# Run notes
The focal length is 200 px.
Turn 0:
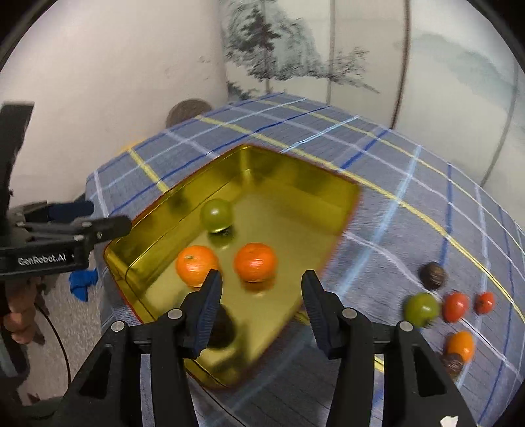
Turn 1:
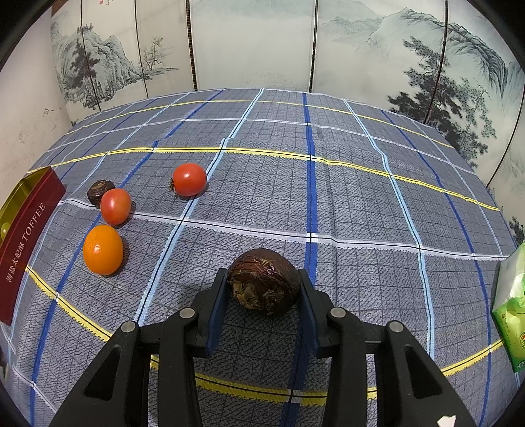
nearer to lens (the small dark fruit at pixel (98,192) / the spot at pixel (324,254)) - The spot at pixel (324,254).
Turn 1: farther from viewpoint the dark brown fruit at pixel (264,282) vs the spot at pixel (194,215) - The spot at pixel (194,215).
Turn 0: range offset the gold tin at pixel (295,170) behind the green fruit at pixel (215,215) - 1.8 inches.
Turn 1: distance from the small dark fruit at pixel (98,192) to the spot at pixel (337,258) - 9.1 inches.
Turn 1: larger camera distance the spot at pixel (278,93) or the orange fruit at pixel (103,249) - The spot at pixel (278,93).
